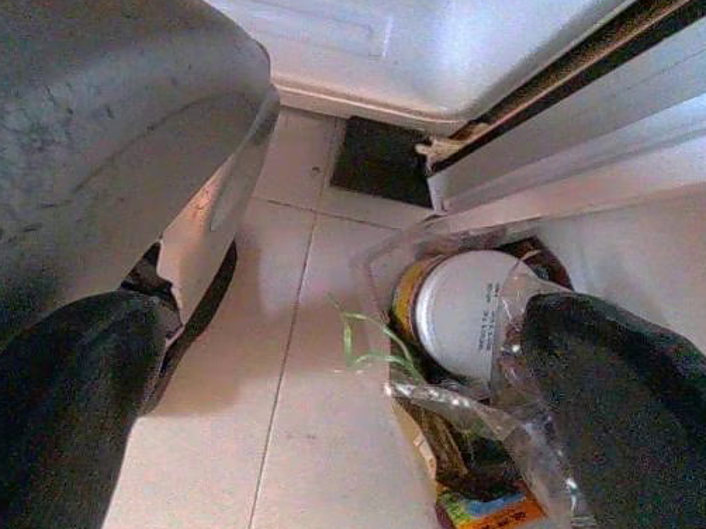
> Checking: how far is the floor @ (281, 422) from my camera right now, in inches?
22 inches
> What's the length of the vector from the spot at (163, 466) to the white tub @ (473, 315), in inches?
14 inches
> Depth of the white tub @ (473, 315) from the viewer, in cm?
35 centimetres
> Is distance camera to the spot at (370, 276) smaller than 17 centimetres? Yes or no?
no
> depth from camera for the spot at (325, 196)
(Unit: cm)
58 centimetres
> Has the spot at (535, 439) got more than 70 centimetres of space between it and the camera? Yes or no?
no
